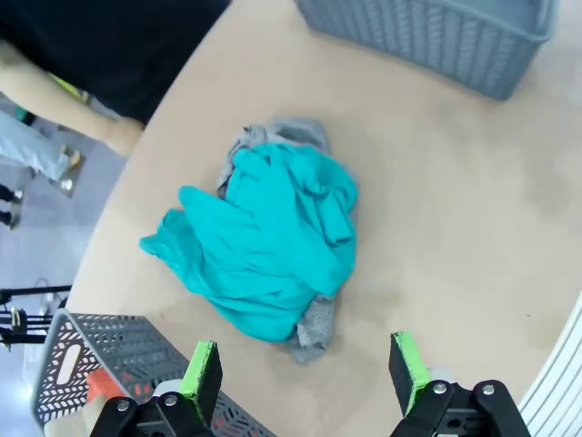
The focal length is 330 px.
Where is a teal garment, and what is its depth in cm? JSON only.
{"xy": [265, 237], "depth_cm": 29.0}
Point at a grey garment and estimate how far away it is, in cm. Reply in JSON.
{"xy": [314, 326], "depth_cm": 30.7}
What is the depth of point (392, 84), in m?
0.340
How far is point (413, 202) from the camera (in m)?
0.319
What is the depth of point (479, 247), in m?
0.294
